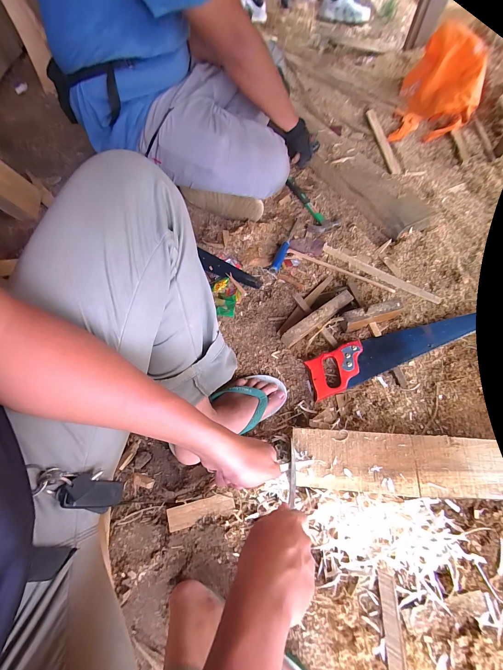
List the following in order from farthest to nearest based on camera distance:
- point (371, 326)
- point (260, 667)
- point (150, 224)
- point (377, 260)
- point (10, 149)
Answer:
point (10, 149), point (377, 260), point (371, 326), point (150, 224), point (260, 667)

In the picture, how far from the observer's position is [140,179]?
0.293 m

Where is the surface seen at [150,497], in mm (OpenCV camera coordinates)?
(-197, 317, 522)

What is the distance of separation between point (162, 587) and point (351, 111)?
1.541 meters

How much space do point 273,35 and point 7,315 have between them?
1810mm

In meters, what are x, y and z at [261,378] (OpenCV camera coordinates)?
(0.022, 0.097, 0.598)

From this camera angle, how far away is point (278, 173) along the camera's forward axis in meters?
0.685

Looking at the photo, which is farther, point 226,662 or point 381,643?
point 381,643

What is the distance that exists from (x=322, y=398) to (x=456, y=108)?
1.099 metres

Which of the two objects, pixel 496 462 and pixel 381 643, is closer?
pixel 381 643

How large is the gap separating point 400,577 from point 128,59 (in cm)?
118.2

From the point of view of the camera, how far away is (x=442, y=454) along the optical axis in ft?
1.493

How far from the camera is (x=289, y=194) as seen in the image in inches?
33.04

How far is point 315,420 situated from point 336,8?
169.1cm

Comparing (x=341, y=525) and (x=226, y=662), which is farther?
(x=341, y=525)

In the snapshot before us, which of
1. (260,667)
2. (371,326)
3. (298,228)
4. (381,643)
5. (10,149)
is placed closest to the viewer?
(260,667)

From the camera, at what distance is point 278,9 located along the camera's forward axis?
52.23 inches

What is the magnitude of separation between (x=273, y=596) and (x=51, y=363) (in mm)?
283

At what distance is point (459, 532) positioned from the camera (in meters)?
0.445

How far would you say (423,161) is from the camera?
89.0 cm

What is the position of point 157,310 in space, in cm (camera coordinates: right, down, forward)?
(-11.8, -3.1, 33.6)

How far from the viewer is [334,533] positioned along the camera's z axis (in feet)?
1.480

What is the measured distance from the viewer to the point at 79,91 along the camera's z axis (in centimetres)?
67.1
